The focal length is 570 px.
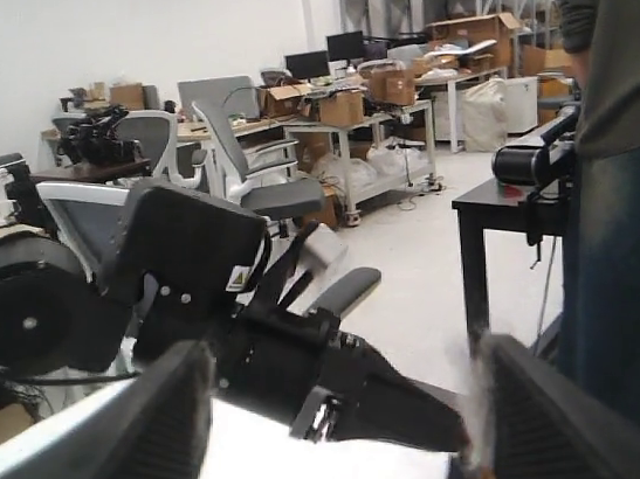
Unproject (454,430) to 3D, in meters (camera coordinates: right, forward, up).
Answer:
(0.077, 0.330, -0.109)

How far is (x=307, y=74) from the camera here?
5.56 meters

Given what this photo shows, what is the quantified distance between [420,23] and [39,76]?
353.5 cm

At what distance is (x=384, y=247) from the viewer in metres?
3.24

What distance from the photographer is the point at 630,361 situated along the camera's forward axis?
0.99m

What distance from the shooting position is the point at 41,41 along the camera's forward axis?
448.8 centimetres

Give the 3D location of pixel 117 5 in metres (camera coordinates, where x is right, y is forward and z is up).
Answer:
(-1.647, 4.714, 1.914)

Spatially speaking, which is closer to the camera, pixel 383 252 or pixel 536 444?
pixel 536 444

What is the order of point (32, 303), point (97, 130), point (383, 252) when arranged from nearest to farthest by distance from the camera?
point (32, 303), point (97, 130), point (383, 252)

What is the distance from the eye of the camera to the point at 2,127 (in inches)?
178.75

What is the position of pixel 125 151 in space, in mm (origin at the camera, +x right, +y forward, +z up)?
(-730, 2187, 334)

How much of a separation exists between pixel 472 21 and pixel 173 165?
3333 millimetres

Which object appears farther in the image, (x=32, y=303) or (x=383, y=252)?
(x=383, y=252)

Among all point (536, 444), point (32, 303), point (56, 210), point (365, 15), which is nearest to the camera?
point (536, 444)

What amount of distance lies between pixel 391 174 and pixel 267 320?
12.292 ft

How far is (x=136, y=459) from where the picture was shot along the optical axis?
0.08 metres

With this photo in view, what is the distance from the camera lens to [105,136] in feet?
7.09

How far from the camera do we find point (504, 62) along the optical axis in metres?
5.14

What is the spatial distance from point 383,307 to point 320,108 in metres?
1.64

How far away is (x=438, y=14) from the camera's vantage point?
220.02 inches

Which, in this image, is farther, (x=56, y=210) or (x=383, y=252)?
(x=383, y=252)

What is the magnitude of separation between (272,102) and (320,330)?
3758mm

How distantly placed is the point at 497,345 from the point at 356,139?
161.85 inches
